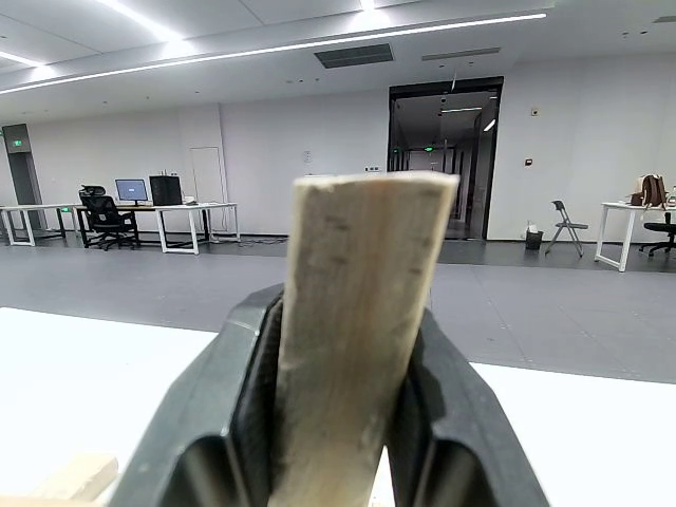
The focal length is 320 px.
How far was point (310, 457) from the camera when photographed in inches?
2.75

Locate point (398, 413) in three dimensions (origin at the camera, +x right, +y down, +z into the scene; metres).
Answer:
(0.013, 0.030, 0.068)

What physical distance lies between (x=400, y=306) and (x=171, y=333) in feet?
1.554

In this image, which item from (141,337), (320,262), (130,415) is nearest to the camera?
(320,262)

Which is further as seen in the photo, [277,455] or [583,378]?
[583,378]

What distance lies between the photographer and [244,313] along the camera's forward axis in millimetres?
73

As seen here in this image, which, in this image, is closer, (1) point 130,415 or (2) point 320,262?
(2) point 320,262

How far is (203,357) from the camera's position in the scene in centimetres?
6.3

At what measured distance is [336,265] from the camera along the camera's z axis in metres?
0.060

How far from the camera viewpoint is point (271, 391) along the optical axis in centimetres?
6.7

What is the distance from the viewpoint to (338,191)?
0.057m

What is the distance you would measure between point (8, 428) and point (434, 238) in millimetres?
411

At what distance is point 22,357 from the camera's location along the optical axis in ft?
1.303

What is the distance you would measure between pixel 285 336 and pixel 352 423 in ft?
0.078

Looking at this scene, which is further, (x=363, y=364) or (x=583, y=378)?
(x=583, y=378)

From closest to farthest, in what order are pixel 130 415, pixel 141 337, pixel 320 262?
1. pixel 320 262
2. pixel 130 415
3. pixel 141 337

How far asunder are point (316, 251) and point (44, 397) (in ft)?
1.370

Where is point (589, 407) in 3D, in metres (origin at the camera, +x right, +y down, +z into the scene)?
(0.242, 0.129, 0.304)

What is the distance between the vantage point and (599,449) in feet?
0.843

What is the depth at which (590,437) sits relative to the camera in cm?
26.9

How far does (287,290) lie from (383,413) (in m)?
0.033

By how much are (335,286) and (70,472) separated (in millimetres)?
297

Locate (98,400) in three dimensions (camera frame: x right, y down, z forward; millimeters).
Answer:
(-238, 129, 321)
